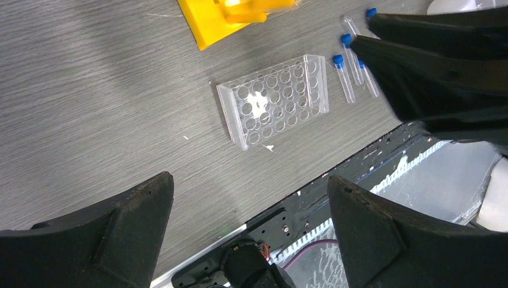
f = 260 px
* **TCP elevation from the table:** 170 millimetres
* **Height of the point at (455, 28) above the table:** 187 millimetres
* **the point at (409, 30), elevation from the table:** 159 millimetres
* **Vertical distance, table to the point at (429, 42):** 171 millimetres
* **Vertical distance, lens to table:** 286 millimetres
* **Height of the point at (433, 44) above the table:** 173 millimetres
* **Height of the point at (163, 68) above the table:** 0 millimetres
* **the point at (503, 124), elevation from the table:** 228 millimetres
